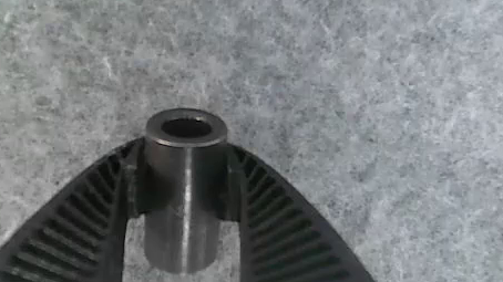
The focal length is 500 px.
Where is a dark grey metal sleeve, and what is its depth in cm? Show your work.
Location: (186, 139)
Edge pixels: (185, 108), (185, 272)
Apparent span = 272 - 108 = 164 px
Physical span ≈ 3.9 cm
Depth = focal length * physical span / apparent span = 500 * 3.9 / 164 = 11.9 cm
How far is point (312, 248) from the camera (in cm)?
9.1
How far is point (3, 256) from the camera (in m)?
0.085
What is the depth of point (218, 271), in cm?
13.6
